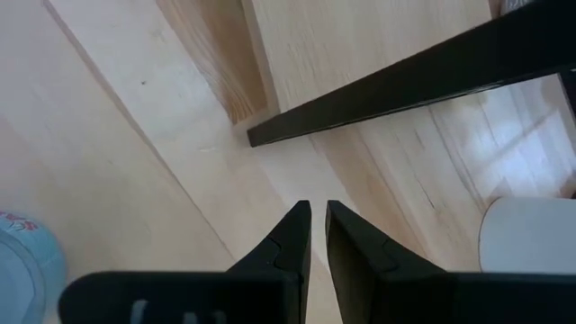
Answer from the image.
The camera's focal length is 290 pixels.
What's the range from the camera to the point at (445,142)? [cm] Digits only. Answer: 26.2
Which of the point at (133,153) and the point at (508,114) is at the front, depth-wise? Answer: point at (133,153)
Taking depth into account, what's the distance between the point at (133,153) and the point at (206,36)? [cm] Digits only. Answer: 7.9
